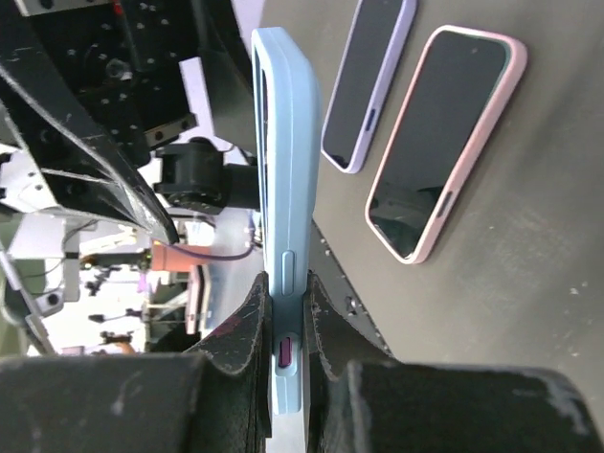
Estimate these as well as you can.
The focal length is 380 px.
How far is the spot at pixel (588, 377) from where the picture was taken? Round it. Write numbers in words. Seventeen centimetres.
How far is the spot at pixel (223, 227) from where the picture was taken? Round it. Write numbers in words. Eighty-one centimetres.
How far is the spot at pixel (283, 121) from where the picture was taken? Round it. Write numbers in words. Eight centimetres.
